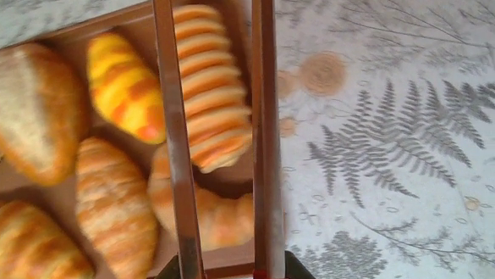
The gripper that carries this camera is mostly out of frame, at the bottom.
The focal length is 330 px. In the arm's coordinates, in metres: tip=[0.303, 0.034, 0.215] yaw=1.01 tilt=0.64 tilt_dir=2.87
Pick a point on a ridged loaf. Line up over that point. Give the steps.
Ridged loaf: pixel (208, 86)
Going straight down, the gripper lands at: (232, 268)
Error right in the picture ≈ -0.049 m
Error up in the picture ≈ 0.114 m
Picture right, in the arm's axes = (cos(yaw), sin(yaw)) = (cos(1.01), sin(1.01)) = (0.532, 0.847)
Picture up, in the arm's axes = (-sin(yaw), cos(yaw)) = (-0.847, 0.532)
Move = error right * picture right + error up * picture up = -0.049 * (0.532, 0.847) + 0.114 * (-0.847, 0.532) = (-0.123, 0.019) m
New position = tip + move = (0.303, 0.034) + (-0.123, 0.019) = (0.180, 0.053) m
Length of the move = sqrt((-0.123)^2 + 0.019^2) = 0.124 m
Lined up before the move (within 0.02 m)? 0.124 >= 0.02, so no
